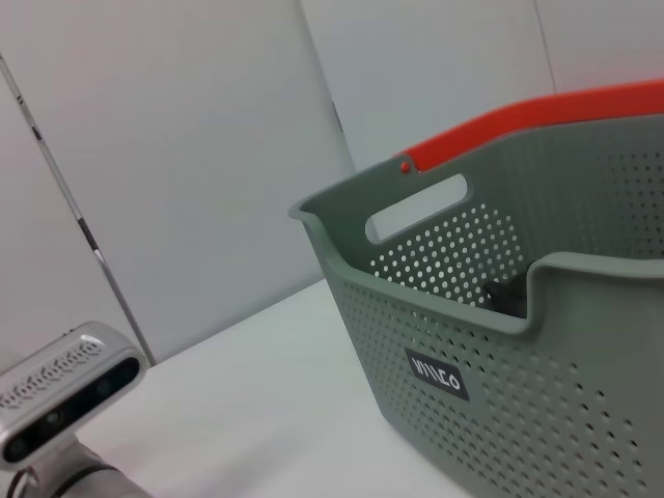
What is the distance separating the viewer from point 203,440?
1.996ft

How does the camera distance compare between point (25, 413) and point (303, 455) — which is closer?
point (25, 413)

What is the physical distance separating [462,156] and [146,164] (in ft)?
1.430

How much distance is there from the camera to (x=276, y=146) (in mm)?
876

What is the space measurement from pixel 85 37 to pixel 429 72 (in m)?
0.410

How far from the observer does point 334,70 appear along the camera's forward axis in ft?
2.800

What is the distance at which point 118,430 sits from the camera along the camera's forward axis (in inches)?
27.36

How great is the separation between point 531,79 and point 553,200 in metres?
0.115

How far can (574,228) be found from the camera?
562 mm

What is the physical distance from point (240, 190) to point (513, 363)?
628 millimetres

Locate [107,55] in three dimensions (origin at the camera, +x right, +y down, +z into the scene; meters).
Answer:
(-0.280, -0.238, 0.770)

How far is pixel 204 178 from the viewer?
844 millimetres

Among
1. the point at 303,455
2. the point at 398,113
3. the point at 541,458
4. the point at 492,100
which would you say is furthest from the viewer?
the point at 398,113

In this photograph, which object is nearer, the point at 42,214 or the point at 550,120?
the point at 550,120

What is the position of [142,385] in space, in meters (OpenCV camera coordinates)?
(-0.244, 0.168, 0.789)

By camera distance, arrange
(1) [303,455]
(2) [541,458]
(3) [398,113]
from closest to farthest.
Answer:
(2) [541,458] → (1) [303,455] → (3) [398,113]

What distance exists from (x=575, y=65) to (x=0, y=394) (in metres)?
0.492

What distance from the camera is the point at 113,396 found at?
38.4 cm

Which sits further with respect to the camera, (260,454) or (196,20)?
(196,20)

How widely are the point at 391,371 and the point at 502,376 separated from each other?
0.140 metres

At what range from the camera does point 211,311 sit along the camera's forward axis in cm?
87.9

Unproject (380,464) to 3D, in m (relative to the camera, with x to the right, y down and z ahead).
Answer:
(0.032, 0.163, 0.481)

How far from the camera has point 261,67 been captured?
848 millimetres
